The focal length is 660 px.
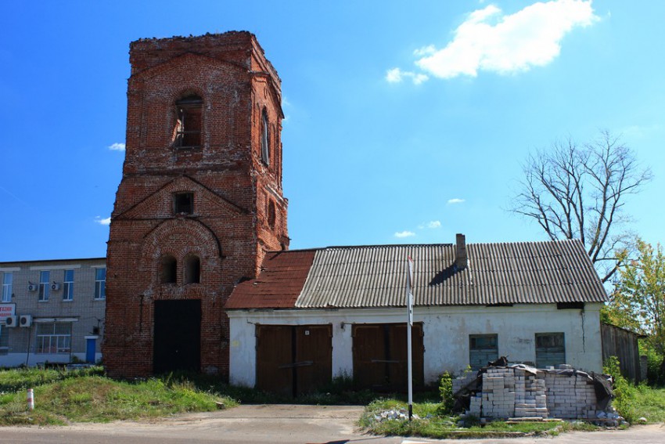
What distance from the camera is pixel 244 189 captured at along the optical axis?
21.5m

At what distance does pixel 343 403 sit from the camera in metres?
17.3

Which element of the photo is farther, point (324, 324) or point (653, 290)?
point (653, 290)

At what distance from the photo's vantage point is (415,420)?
12.3 meters

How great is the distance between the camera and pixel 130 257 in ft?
71.2

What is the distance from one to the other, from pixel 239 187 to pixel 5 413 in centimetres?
973

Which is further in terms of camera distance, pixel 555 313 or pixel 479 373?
pixel 555 313

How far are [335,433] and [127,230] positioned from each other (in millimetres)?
12275

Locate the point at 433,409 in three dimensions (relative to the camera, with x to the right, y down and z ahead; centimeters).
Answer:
(218, 406, 1434)

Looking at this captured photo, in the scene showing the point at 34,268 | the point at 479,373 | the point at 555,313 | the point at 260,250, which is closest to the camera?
the point at 479,373

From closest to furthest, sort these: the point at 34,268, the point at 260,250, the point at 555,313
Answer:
the point at 555,313, the point at 260,250, the point at 34,268

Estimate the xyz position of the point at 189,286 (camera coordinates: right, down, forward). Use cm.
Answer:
(-458, 206, 2122)

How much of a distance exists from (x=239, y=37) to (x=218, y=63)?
3.67 ft

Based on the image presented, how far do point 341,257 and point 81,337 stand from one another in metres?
20.2

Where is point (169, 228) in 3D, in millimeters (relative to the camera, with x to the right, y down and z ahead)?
(-5358, 206, 21703)

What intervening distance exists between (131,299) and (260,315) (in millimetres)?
4859

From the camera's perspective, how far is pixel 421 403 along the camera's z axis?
16.0 metres

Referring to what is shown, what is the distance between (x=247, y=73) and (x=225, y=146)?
2.60 meters

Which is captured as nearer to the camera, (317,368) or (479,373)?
(479,373)

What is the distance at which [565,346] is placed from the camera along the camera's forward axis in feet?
59.2

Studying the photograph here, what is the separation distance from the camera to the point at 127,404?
52.2 ft

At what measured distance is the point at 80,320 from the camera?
119 feet

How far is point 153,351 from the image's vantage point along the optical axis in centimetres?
2080
